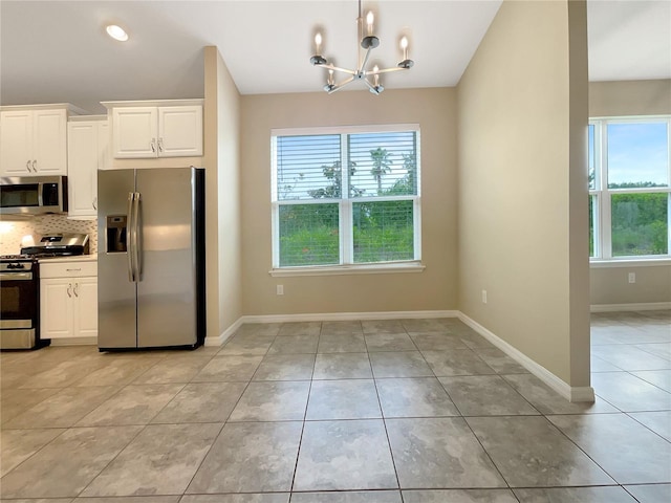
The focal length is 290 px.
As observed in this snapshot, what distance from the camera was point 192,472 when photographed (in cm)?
129

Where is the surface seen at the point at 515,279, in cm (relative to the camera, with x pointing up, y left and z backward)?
(-23, -152, -243)

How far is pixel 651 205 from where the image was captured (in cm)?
386

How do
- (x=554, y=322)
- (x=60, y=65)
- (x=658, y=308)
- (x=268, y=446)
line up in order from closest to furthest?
(x=268, y=446)
(x=554, y=322)
(x=60, y=65)
(x=658, y=308)

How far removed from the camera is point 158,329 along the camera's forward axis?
2.73m

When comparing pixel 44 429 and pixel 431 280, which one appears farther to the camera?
pixel 431 280

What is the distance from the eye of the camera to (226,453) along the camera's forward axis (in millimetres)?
1407

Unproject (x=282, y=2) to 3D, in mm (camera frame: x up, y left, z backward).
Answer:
(2199, 468, -2543)

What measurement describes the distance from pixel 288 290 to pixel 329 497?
267 cm

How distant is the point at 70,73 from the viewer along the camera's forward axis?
316 centimetres

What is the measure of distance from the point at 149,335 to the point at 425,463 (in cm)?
260

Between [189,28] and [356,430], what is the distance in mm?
3615

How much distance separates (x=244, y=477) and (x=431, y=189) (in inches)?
134

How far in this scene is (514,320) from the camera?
96.2 inches

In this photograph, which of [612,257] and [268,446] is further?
[612,257]

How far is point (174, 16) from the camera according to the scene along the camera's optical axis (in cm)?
260

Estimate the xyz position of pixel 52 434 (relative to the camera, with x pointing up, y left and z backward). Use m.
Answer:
(-1.01, 1.56, -1.58)

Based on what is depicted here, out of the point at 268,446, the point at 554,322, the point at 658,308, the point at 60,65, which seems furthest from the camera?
the point at 658,308

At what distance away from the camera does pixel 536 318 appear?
2.16 metres

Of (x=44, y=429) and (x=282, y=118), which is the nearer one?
(x=44, y=429)

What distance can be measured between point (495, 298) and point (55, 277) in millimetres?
4427

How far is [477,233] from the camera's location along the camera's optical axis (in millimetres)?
3119

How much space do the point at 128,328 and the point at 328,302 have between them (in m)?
2.12
